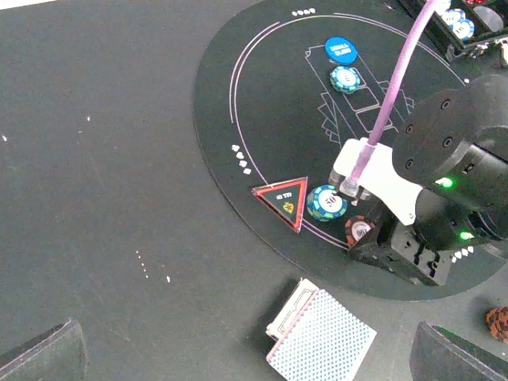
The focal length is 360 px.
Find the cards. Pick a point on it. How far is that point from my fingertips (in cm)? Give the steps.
Where the fingertips would meet: at (248, 345), depth ≈ 9.6 cm
Cards: at (320, 354), depth ≈ 31.5 cm
Ahead = object depth - fingertip depth = 31.5 - 9.6 = 21.9 cm
Right of the fingertips ≈ 6.5 cm
Down from the fingertips ≈ 8.4 cm
Straight-line distance = √(ahead² + right² + down²) = √(21.9² + 6.5² + 8.4²) = 24.3 cm
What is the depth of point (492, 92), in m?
0.181
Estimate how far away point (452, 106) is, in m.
0.197
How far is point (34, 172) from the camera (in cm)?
36.2
